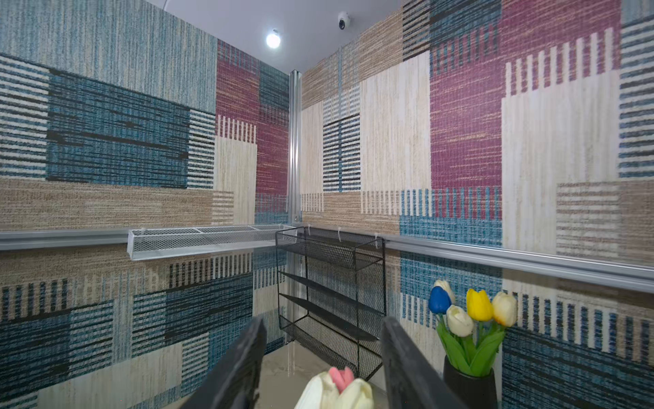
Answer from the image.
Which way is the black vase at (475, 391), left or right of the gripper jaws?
For alignment with the black vase at (475, 391), the direction of travel is right.
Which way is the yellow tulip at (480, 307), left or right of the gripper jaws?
For alignment with the yellow tulip at (480, 307), the direction of travel is right.
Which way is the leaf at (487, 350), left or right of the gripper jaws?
For alignment with the leaf at (487, 350), the direction of travel is right.
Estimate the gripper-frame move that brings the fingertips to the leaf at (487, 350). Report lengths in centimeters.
The TCP reaches the leaf at (487, 350) after a tool-frame translation of 25 centimeters to the right, 25 centimeters down and 15 centimeters forward.
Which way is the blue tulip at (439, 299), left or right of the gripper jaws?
For alignment with the blue tulip at (439, 299), the direction of travel is right.
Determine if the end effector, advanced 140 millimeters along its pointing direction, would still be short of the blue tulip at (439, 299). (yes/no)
yes
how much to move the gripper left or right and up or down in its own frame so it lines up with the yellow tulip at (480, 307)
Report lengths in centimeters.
The sideways and vertical offset from the gripper's axis to the yellow tulip at (480, 307) is 25 centimeters to the right and 21 centimeters down.
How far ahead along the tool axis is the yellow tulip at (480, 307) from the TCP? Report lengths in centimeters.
The approach-axis offset between the TCP and the yellow tulip at (480, 307) is 19 centimeters.
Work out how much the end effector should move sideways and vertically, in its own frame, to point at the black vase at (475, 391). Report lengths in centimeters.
Aligning the claw with the black vase at (475, 391) in the gripper frame takes 24 centimeters to the right and 31 centimeters down.
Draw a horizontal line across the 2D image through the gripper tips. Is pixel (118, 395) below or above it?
Pixel (118, 395) appears below the gripper tips in the 2D image.
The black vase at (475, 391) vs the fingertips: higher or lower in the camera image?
In the camera image, the black vase at (475, 391) appears lower than the fingertips.
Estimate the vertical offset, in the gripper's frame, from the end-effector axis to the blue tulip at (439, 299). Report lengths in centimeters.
The gripper's vertical error to the blue tulip at (439, 299), expressed in its own frame, is 22 centimeters down.
